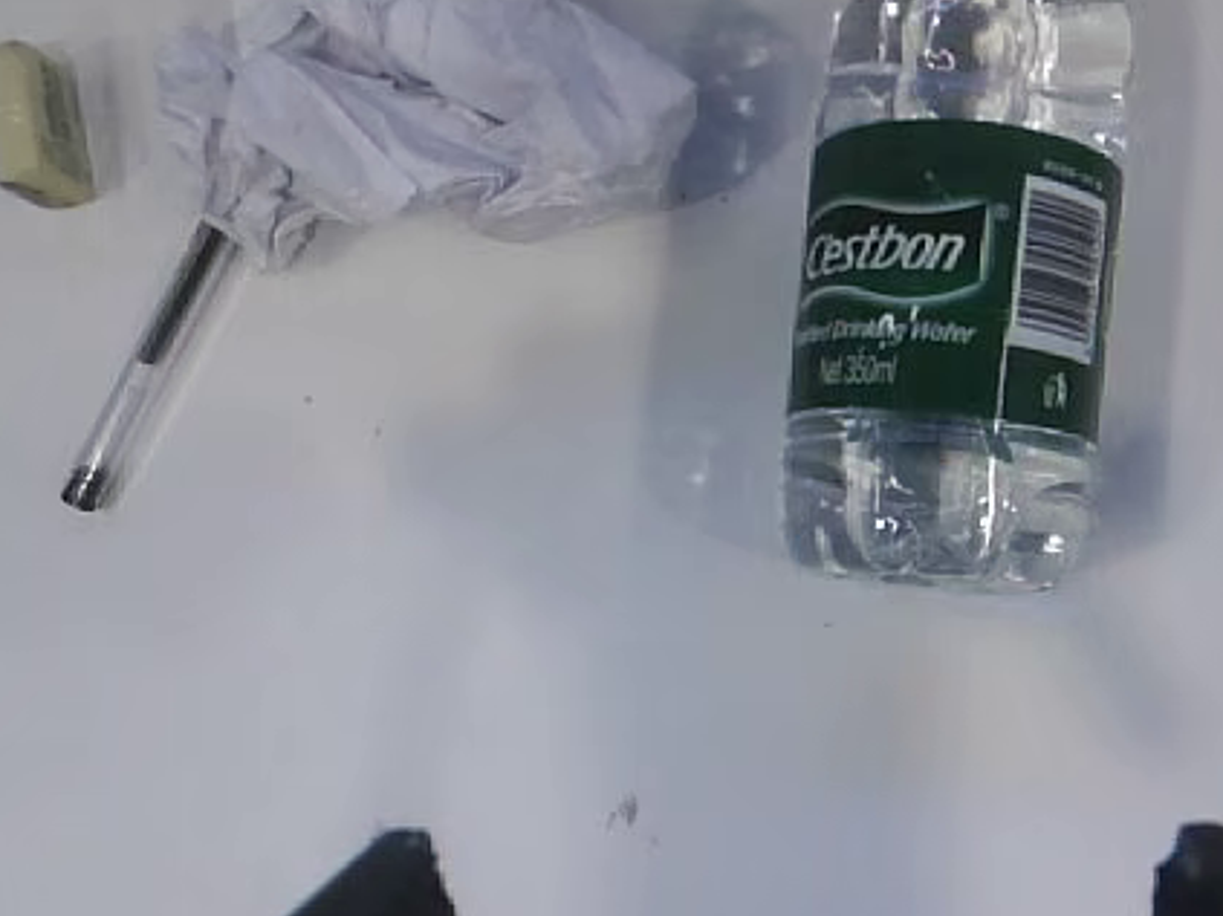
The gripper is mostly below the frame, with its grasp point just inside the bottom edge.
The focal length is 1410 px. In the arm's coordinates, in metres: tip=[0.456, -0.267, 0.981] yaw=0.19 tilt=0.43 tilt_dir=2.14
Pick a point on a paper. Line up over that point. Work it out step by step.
Paper: pixel (391, 76)
Going straight down, the gripper lands at: (919, 659)
Gap right in the image ≈ -0.109 m
Gap up in the image ≈ 0.124 m
Image right, in the arm's axes = (cos(yaw), sin(yaw)) = (cos(0.19), sin(0.19)) = (0.982, 0.189)
Image up, in the arm's axes = (-sin(yaw), cos(yaw)) = (-0.189, 0.982)
Move = gap right × image right + gap up × image up = -0.109 × (0.982, 0.189) + 0.124 × (-0.189, 0.982) = (-0.130, 0.101) m
New position = tip + move = (0.456, -0.267) + (-0.130, 0.101) = (0.326, -0.166) m
Length of the move = √((-0.130)² + 0.101²) = 0.165 m
Lined up to begin with (within 0.02 m)? 0.165 ≥ 0.02, so no
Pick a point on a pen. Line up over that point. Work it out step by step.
Pen: pixel (128, 417)
Going straight down, the gripper lands at: (919, 659)
Gap right in the image ≈ -0.187 m
Gap up in the image ≈ 0.055 m
Image right, in the arm's axes = (cos(yaw), sin(yaw)) = (cos(0.19), sin(0.19)) = (0.982, 0.189)
Image up, in the arm's axes = (-sin(yaw), cos(yaw)) = (-0.189, 0.982)
Move = gap right × image right + gap up × image up = -0.187 × (0.982, 0.189) + 0.055 × (-0.189, 0.982) = (-0.194, 0.019) m
New position = tip + move = (0.456, -0.267) + (-0.194, 0.019) = (0.262, -0.248) m
Length of the move = √((-0.194)² + 0.019²) = 0.195 m
Lined up to begin with (within 0.02 m)? 0.195 ≥ 0.02, so no
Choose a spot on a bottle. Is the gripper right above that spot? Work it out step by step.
Bottle: pixel (964, 200)
Going straight down, the gripper lands at: (919, 659)
Gap right in the image ≈ 0.011 m
Gap up in the image ≈ 0.089 m
Image right, in the arm's axes = (cos(yaw), sin(yaw)) = (cos(0.19), sin(0.19)) = (0.982, 0.189)
Image up, in the arm's axes = (-sin(yaw), cos(yaw)) = (-0.189, 0.982)
Move = gap right × image right + gap up × image up = 0.011 × (0.982, 0.189) + 0.089 × (-0.189, 0.982) = (-0.006, 0.089) m
New position = tip + move = (0.456, -0.267) + (-0.006, 0.089) = (0.450, -0.178) m
Length of the move = √((-0.006)² + 0.089²) = 0.089 m
Lined up (within 0.02 m)? 0.089 ≥ 0.02, so no
